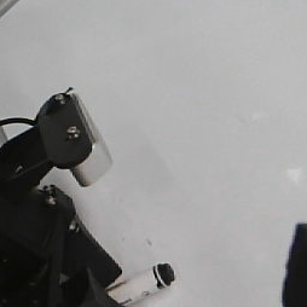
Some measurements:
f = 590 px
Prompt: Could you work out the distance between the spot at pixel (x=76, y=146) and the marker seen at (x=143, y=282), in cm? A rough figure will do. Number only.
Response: 14

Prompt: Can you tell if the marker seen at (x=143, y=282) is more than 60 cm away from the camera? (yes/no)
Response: No

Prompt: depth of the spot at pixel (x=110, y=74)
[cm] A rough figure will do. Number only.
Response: 51

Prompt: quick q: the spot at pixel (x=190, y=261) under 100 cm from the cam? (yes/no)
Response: Yes

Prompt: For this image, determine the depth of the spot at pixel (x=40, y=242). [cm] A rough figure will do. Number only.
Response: 35

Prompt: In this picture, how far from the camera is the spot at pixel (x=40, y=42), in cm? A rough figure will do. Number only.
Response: 57

